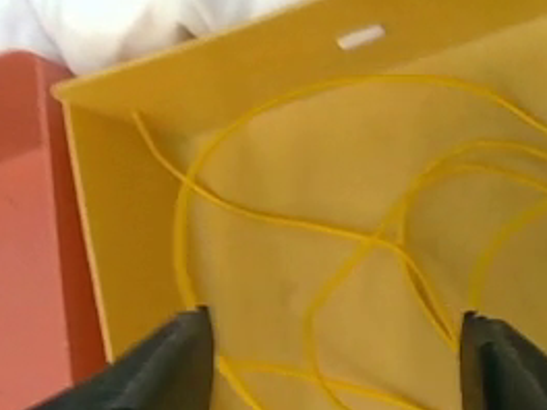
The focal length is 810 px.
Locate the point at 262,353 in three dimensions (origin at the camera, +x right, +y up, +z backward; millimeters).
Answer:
(-4, -51, -281)

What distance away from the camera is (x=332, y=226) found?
0.275 m

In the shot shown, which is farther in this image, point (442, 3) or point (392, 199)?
point (392, 199)

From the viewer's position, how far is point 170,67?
24.5cm

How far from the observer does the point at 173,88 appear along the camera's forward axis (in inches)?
10.26

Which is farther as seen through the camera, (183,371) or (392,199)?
(392,199)

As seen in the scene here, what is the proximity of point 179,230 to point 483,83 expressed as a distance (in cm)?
11.5

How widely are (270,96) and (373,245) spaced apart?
62mm

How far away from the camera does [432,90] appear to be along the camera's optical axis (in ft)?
0.867

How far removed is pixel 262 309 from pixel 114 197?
63 mm

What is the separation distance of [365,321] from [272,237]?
0.150 feet

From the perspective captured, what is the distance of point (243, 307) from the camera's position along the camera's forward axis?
0.287m

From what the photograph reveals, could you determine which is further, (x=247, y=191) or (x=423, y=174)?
(x=247, y=191)

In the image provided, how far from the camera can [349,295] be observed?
26.9 centimetres

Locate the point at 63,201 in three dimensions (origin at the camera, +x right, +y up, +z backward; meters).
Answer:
(-0.064, 0.001, -0.258)

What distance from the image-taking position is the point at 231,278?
29.1cm

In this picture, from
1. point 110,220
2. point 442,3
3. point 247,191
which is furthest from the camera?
point 247,191

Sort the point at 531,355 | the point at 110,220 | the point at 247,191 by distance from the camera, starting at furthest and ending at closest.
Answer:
the point at 247,191, the point at 110,220, the point at 531,355

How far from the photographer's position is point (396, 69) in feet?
0.886

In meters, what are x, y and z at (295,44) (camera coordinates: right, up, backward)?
(0.007, 0.047, -0.240)

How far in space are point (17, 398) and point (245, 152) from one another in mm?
137

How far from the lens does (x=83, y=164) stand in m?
0.256

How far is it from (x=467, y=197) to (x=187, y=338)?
0.485ft
